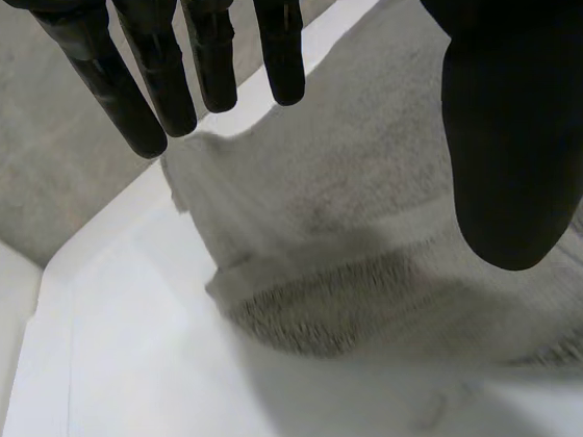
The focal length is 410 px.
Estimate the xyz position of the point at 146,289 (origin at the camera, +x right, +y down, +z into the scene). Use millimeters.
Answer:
(-130, 64, 364)

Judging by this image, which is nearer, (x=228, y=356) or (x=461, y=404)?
(x=461, y=404)

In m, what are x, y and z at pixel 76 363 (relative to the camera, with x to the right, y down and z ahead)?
(-0.181, 0.122, 0.338)

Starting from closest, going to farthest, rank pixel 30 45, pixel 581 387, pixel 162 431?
pixel 581 387
pixel 162 431
pixel 30 45

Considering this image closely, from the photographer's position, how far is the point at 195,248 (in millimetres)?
368

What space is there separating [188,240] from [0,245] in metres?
0.365

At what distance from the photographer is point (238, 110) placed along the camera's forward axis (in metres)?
0.571

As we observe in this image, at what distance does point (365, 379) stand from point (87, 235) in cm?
50.6

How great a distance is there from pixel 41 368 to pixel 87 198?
1.024 ft

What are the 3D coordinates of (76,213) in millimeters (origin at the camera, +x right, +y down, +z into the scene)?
(-328, -7, 615)

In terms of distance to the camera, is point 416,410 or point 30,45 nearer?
point 416,410

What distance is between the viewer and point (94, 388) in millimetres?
300

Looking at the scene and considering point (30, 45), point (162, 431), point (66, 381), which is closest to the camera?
point (162, 431)

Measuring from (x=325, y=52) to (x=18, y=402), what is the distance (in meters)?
0.500

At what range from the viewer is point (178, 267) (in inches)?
14.14

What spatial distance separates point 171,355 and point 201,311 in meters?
0.036

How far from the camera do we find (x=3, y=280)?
50.6cm

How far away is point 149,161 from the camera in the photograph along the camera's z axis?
634mm

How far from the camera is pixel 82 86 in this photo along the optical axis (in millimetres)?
565

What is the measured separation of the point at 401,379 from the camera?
18.0 cm

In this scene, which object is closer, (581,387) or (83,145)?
(581,387)

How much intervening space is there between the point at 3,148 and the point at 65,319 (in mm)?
291

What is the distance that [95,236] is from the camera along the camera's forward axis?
550 mm
